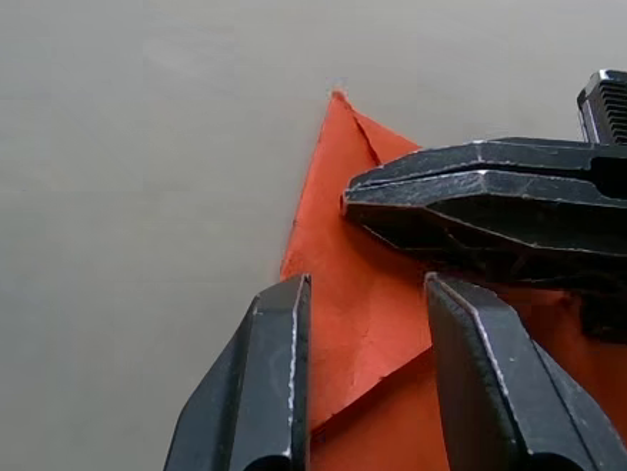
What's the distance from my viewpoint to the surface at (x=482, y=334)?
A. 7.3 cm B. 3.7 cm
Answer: A
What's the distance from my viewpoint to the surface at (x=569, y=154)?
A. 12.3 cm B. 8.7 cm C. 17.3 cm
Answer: A
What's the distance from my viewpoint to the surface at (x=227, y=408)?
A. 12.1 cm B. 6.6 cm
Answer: B
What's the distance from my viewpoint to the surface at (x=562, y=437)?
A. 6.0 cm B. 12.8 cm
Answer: A
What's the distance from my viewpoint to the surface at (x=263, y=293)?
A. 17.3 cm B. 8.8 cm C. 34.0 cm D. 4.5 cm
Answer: B
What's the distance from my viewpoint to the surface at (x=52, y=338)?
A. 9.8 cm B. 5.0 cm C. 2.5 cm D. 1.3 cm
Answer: A
